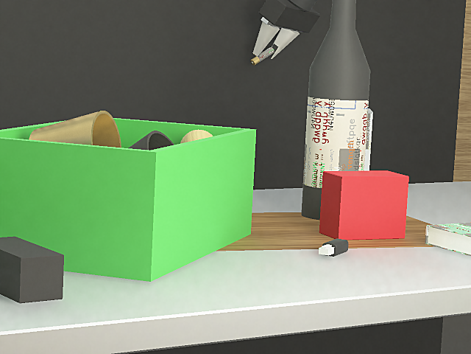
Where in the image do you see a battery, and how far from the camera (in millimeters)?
[262, 56], 2022 millimeters

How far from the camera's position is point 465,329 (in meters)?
4.32

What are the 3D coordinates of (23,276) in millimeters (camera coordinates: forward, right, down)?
(1072, -178, 84)

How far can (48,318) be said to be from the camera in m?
1.03

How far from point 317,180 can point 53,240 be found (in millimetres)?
470

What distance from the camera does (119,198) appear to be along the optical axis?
1.18 m

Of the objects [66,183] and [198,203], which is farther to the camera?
[198,203]

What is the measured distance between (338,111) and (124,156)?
0.46m

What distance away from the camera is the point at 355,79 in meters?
1.57

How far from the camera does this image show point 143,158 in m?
1.17

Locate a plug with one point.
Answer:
[334,247]

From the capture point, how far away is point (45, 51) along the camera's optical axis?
6.065 ft

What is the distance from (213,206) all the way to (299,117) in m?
0.80

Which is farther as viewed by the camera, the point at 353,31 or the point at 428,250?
the point at 353,31

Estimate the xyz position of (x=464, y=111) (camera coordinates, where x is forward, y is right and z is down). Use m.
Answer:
(5.049, 0.901, -0.257)

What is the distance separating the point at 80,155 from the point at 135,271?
119 millimetres

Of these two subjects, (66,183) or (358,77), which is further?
(358,77)

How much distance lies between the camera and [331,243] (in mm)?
1357

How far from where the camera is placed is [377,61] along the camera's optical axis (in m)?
2.19
